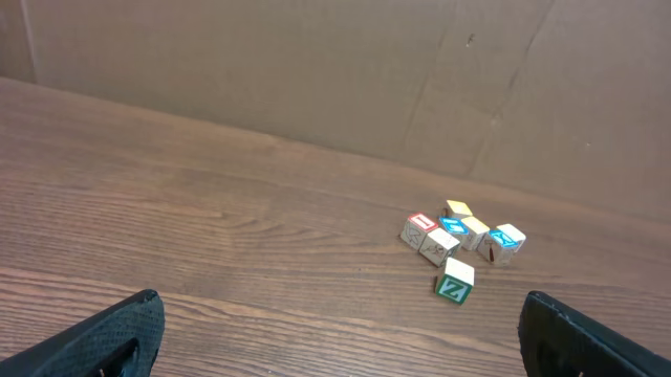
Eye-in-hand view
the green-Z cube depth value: 34.5 cm.
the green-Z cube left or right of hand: Right.
